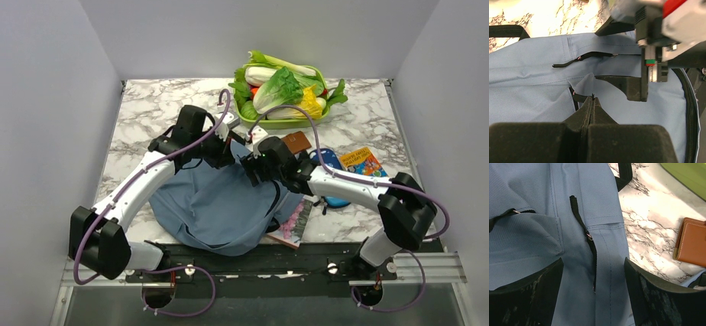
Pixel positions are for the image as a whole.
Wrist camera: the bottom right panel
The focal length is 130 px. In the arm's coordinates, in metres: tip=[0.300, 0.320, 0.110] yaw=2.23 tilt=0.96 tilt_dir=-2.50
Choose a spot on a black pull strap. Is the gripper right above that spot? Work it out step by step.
Black pull strap: pixel (577, 214)
Where the gripper would land: (592, 262)
Gap right in the picture ~ -0.017 m
Gap up in the picture ~ 0.056 m
Picture right, in the arm's axes = (cos(yaw), sin(yaw)) = (cos(2.23), sin(2.23)) = (-0.612, 0.790)
Picture up, in the arm's axes = (-sin(yaw), cos(yaw)) = (-0.790, -0.612)
Move = gap right * picture right + gap up * picture up = -0.017 * (-0.612, 0.790) + 0.056 * (-0.790, -0.612) = (-0.034, -0.048) m
Goal = tip + move = (0.300, 0.320) + (-0.034, -0.048) = (0.266, 0.272) m
Distance to move = sqrt((-0.034)**2 + (-0.048)**2) = 0.059 m
Lined up (within 0.02 m)? 0.059 >= 0.02, so no
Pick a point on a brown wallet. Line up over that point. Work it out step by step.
Brown wallet: pixel (692, 243)
Where the gripper would land: (592, 262)
Gap right in the picture ~ 0.176 m
Gap up in the picture ~ 0.029 m
Picture right, in the arm's axes = (cos(yaw), sin(yaw)) = (cos(2.23), sin(2.23)) = (-0.612, 0.790)
Picture up, in the arm's axes = (-sin(yaw), cos(yaw)) = (-0.790, -0.612)
Move = gap right * picture right + gap up * picture up = 0.176 * (-0.612, 0.790) + 0.029 * (-0.790, -0.612) = (-0.131, 0.121) m
Goal = tip + move = (0.300, 0.320) + (-0.131, 0.121) = (0.169, 0.441) m
Distance to move = sqrt((-0.131)**2 + 0.121**2) = 0.178 m
Lined up to begin with (within 0.02 m)? 0.178 >= 0.02, so no
